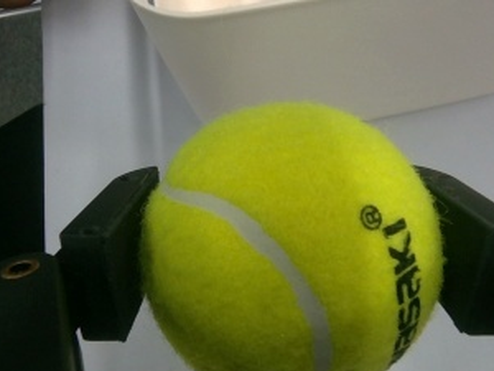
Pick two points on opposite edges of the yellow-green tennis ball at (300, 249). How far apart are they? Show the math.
Actual span ≈ 6.5 cm
Edge pixels: (142, 249), (440, 249)
Apparent span = 440 − 142 = 298 px
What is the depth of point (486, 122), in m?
0.252
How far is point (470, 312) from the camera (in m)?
0.078
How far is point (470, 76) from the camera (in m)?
0.219
